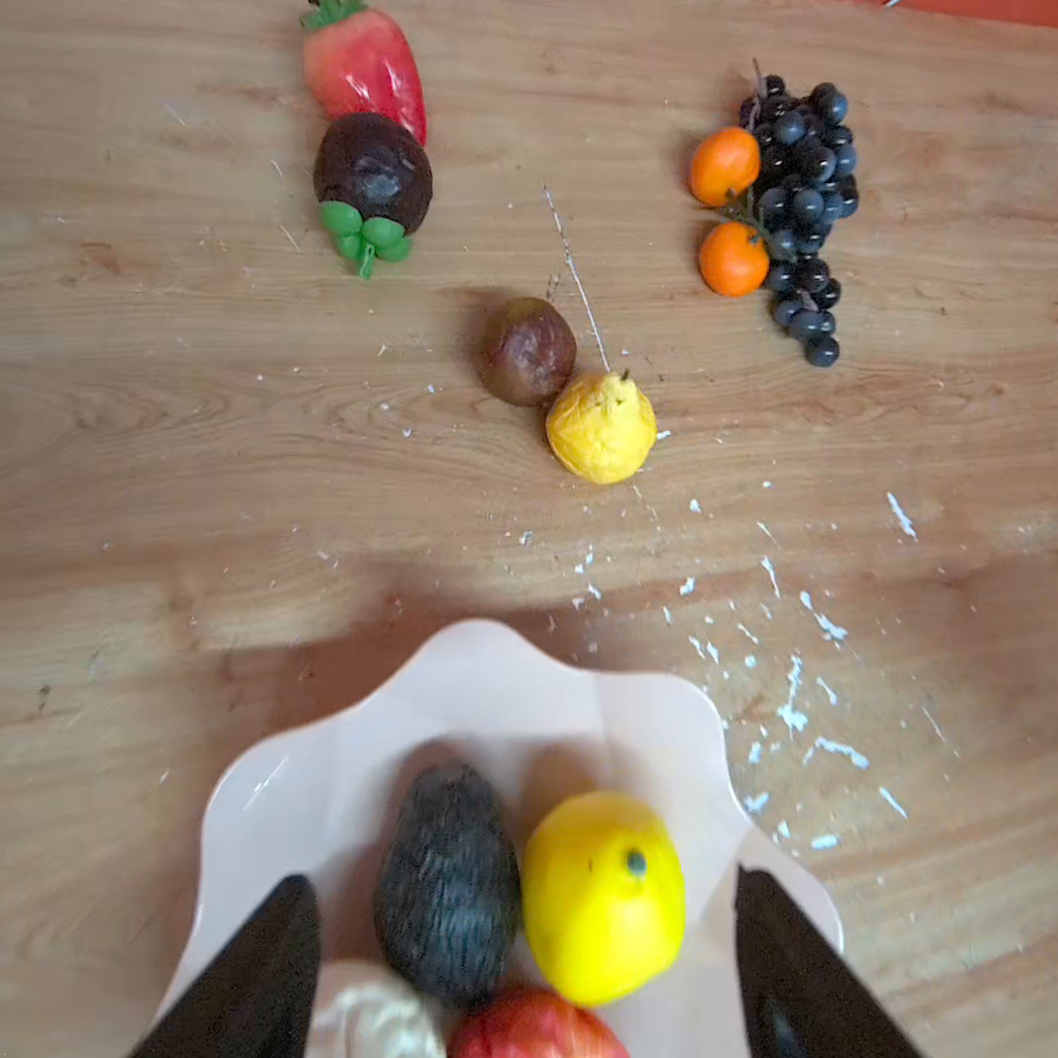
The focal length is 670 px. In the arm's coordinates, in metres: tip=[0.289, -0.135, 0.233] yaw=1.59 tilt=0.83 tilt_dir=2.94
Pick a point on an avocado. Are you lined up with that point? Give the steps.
Avocado: pixel (451, 872)
Spot straight below the gripper: (415, 828)
Offset right in the image ≈ 0.013 m
Offset up in the image ≈ -0.014 m
Image right, in the arm's axes = (cos(yaw), sin(yaw)) = (cos(1.59), sin(1.59)) = (-0.019, 1.000)
Image up, in the arm's axes = (-sin(yaw), cos(yaw)) = (-1.000, -0.019)
Move = offset right × image right + offset up × image up = 0.013 × (-0.019, 1.000) + (-0.014) × (-1.000, -0.019) = (0.014, 0.013) m
Goal = tip + move = (0.289, -0.135) + (0.014, 0.013) = (0.303, -0.122) m
Length of the move = √(0.014² + 0.013²) = 0.019 m
Lined up (within 0.02 m)? 0.019 < 0.02, so yes
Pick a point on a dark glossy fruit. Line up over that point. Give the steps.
Dark glossy fruit: pixel (523, 357)
Spot straight below the gripper: (415, 828)
Offset right in the image ≈ 0.047 m
Offset up in the image ≈ 0.202 m
Image right, in the arm's axes = (cos(yaw), sin(yaw)) = (cos(1.59), sin(1.59)) = (-0.019, 1.000)
Image up, in the arm's axes = (-sin(yaw), cos(yaw)) = (-1.000, -0.019)
Move = offset right × image right + offset up × image up = 0.047 × (-0.019, 1.000) + 0.202 × (-1.000, -0.019) = (-0.203, 0.043) m
Goal = tip + move = (0.289, -0.135) + (-0.203, 0.043) = (0.086, -0.092) m
Length of the move = √((-0.203)² + 0.043²) = 0.208 m
Lined up before the move (within 0.02 m)? 0.208 ≥ 0.02, so no
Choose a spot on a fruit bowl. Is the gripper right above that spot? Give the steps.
Fruit bowl: pixel (556, 728)
Spot straight below the gripper: (415, 828)
Offset right in the image ≈ 0.063 m
Offset up in the image ≈ 0.035 m
Image right, in the arm's axes = (cos(yaw), sin(yaw)) = (cos(1.59), sin(1.59)) = (-0.019, 1.000)
Image up, in the arm's axes = (-sin(yaw), cos(yaw)) = (-1.000, -0.019)
Move = offset right × image right + offset up × image up = 0.063 × (-0.019, 1.000) + 0.035 × (-1.000, -0.019) = (-0.036, 0.062) m
Goal = tip + move = (0.289, -0.135) + (-0.036, 0.062) = (0.253, -0.073) m
Length of the move = √((-0.036)² + 0.062²) = 0.072 m
Lined up (within 0.02 m)? 0.072 ≥ 0.02, so no
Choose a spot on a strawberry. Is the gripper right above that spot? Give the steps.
Strawberry: pixel (359, 60)
Spot straight below the gripper: (415, 828)
Offset right in the image ≈ -0.045 m
Offset up in the image ≈ 0.358 m
Image right, in the arm's axes = (cos(yaw), sin(yaw)) = (cos(1.59), sin(1.59)) = (-0.019, 1.000)
Image up, in the arm's axes = (-sin(yaw), cos(yaw)) = (-1.000, -0.019)
Move = offset right × image right + offset up × image up = -0.045 × (-0.019, 1.000) + 0.358 × (-1.000, -0.019) = (-0.357, -0.052) m
Goal = tip + move = (0.289, -0.135) + (-0.357, -0.052) = (-0.068, -0.187) m
Length of the move = √((-0.357)² + (-0.052)²) = 0.361 m
Lined up (within 0.02 m)? 0.361 ≥ 0.02, so no
